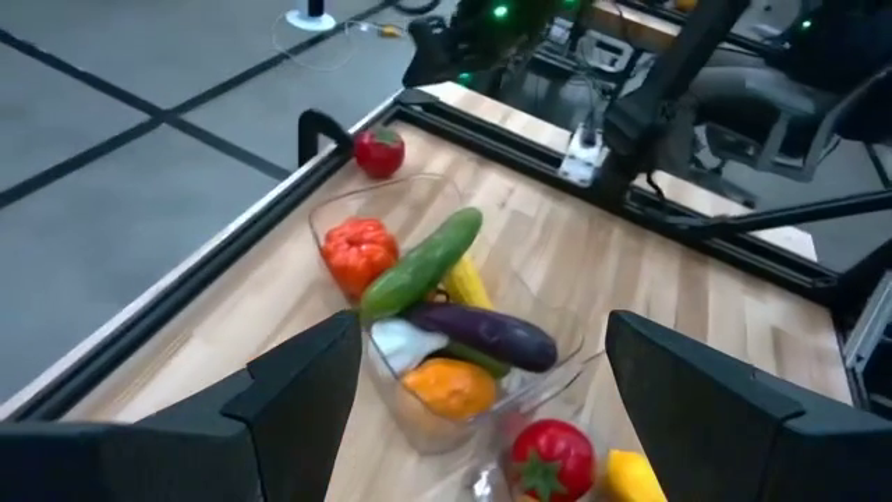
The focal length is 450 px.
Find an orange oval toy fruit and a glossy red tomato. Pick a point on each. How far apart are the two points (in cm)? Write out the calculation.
Orange oval toy fruit: at (450, 384), depth ≈ 39.2 cm
Glossy red tomato: at (552, 452), depth ≈ 36.1 cm
Offset in the image plane ≈ 9.4 cm
Depth offset = 39.2 - 36.1 = 3.1 cm
Total distance = √(offset in the image plane² + depth offset²) = √(9.4² + 3.1²) = 9.9 cm
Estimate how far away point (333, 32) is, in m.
2.756
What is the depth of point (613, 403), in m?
0.483
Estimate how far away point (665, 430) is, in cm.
8.4
